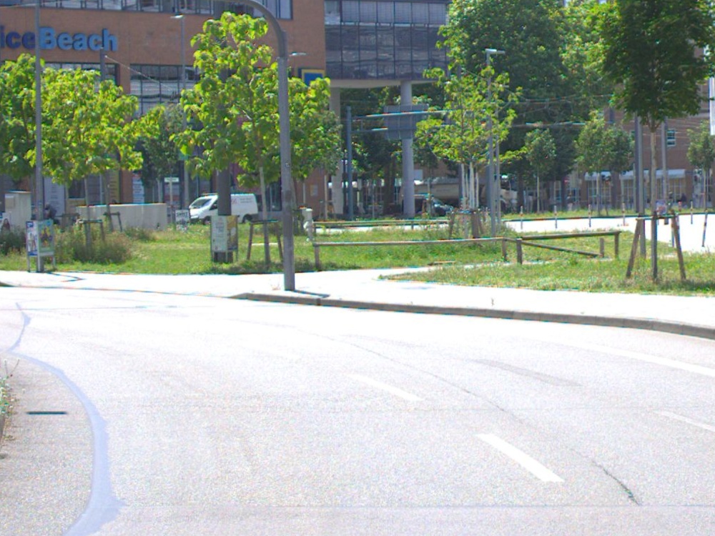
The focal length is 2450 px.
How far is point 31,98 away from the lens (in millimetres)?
72623

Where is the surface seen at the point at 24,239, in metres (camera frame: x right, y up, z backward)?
(-9.44, 0.79, -70.05)

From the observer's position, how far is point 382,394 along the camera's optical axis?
20441 mm

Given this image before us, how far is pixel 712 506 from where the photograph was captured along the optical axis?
1279 centimetres

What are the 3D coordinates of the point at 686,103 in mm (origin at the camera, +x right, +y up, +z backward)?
(5360, 2656, -39701)

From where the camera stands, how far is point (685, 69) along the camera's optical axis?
3965cm

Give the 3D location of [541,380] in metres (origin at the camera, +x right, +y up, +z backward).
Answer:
(1.69, -1.02, -22.37)

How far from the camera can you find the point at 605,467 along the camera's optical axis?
1493 cm

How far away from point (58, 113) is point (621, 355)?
121 feet

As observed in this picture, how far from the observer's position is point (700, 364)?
24486 millimetres

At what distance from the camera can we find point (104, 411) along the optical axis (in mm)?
18579

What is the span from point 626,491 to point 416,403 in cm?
619

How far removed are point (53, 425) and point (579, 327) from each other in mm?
15104

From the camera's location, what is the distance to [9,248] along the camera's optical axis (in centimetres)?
7068

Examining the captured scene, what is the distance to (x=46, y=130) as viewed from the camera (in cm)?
7150

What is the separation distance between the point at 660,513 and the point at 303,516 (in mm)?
1820

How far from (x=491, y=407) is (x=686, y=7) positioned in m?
22.1
